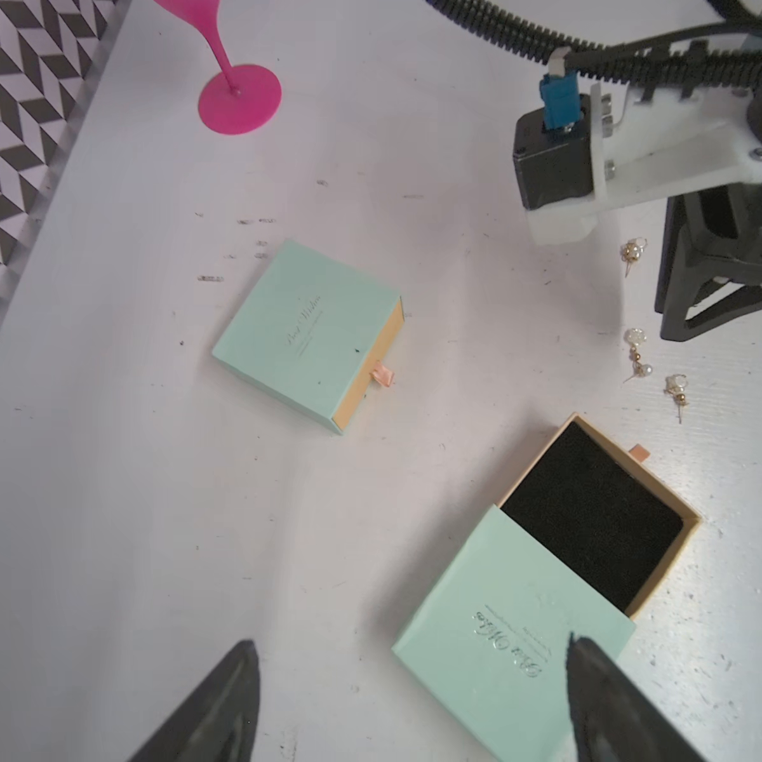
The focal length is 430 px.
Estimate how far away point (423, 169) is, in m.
0.345
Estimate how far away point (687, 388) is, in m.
0.275
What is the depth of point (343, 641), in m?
0.252
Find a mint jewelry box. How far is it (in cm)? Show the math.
Position in the image: (561, 564)
Edges: (459, 719), (640, 464)
Apparent span = sqrt((640 - 459)^2 + (719 - 464)^2) = 313 px
Real span ≈ 16.5 cm
Depth = focal length * real span / apparent span = 430 * 16.5 / 313 = 22.7 cm
